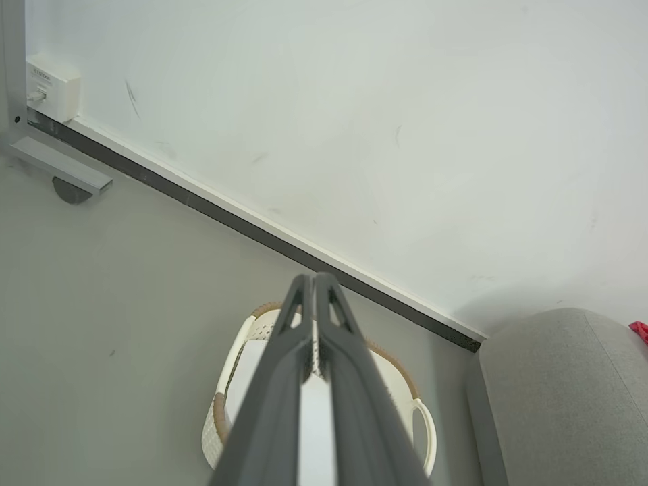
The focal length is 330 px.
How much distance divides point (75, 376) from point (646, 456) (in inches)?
30.58

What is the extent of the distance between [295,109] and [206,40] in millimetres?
187

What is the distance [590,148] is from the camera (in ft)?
1.924

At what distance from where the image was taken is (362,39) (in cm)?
53.2

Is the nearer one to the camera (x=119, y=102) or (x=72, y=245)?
(x=72, y=245)

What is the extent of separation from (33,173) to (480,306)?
1.022m

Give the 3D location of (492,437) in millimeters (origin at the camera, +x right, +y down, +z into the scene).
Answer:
(317, 366, 611)

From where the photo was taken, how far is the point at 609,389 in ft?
1.642

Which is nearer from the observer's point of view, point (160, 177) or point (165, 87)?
point (165, 87)

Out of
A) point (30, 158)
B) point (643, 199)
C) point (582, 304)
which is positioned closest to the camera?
point (30, 158)

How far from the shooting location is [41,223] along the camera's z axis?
0.538 m

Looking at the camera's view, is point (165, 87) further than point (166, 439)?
Yes

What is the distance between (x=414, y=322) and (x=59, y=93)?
3.061 feet

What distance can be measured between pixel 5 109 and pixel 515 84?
2.675 feet

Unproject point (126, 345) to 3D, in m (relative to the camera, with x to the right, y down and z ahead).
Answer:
(-0.302, 0.158, 0.477)

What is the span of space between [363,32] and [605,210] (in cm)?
56.2

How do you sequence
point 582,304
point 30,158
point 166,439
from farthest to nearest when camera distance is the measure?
point 582,304 → point 30,158 → point 166,439

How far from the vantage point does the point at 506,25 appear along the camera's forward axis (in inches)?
19.70

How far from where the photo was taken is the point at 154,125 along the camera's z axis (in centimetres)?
65.1

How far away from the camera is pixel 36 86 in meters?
0.576

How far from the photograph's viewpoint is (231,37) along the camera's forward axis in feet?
1.794

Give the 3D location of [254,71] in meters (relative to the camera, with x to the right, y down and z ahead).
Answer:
(-0.120, -0.299, 0.575)

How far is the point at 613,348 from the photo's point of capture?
1.812 feet
